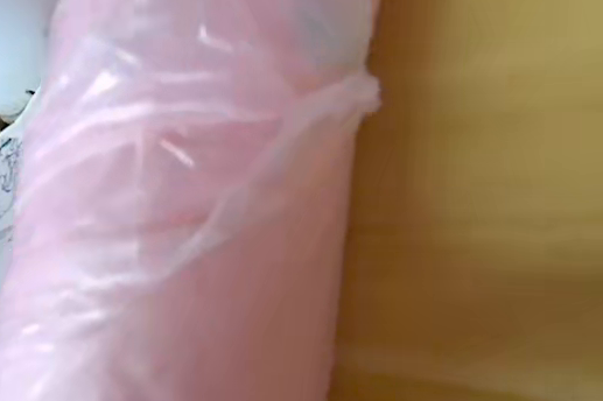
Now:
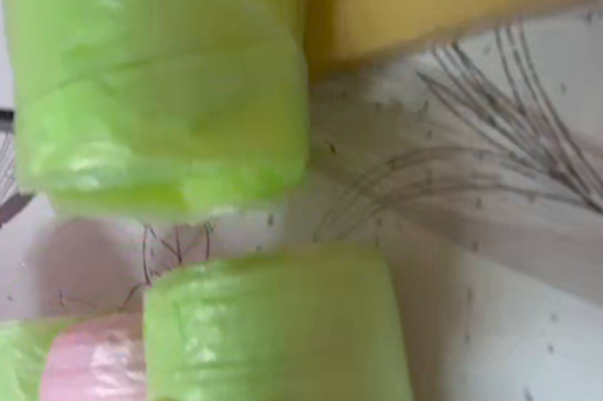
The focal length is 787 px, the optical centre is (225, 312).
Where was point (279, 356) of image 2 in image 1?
out of view
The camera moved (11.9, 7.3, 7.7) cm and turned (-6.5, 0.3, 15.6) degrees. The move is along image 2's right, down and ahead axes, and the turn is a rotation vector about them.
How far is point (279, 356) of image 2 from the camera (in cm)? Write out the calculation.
In image 1: out of view, so can't triangulate
Depth ~ 13.5 cm
